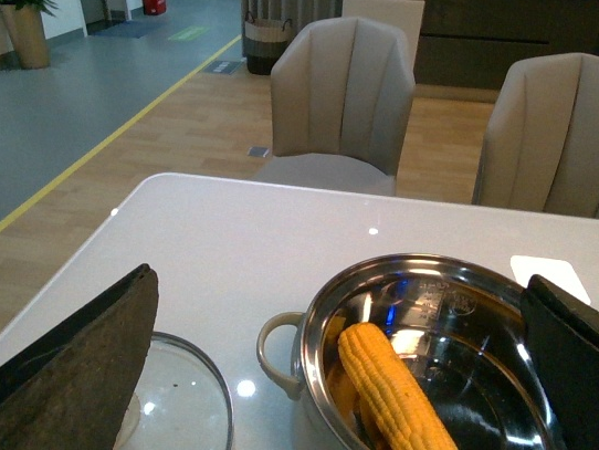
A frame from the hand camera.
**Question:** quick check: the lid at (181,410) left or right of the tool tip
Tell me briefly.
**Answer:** Left, no doubt.

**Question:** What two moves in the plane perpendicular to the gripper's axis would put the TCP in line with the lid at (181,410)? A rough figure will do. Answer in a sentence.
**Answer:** The gripper should go 13 centimetres to the left and 34 centimetres down.

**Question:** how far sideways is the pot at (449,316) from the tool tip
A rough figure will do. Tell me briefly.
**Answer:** About 14 centimetres to the right, I think.

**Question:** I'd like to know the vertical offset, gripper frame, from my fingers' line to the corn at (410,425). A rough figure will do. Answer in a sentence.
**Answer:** Jog 25 centimetres down.

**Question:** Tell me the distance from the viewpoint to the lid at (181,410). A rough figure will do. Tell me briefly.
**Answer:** Close to 44 centimetres.

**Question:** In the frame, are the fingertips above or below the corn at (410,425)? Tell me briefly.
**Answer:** The fingertips appear above the corn at (410,425) in the frame.

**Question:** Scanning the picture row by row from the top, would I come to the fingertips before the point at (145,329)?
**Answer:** Yes.

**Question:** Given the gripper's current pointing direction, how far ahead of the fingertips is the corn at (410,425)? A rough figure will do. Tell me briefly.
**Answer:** 12 centimetres or so.

